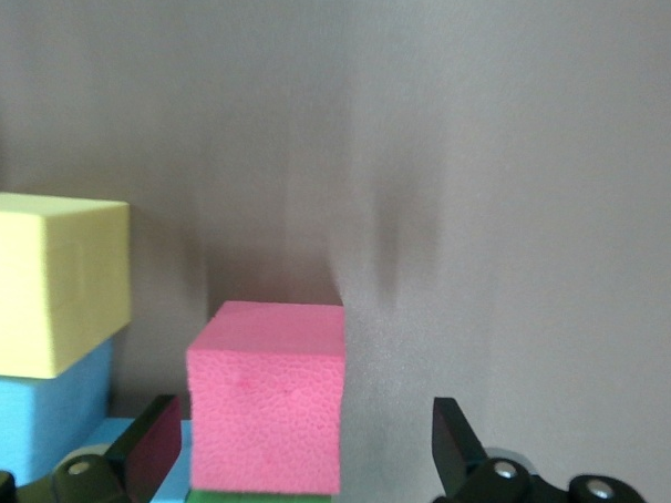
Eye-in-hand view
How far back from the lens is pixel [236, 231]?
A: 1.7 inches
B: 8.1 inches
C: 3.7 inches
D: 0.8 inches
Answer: B: 8.1 inches
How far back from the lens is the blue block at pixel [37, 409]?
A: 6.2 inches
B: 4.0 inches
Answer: A: 6.2 inches
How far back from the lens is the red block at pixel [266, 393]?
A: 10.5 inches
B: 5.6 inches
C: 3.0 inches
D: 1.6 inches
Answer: B: 5.6 inches
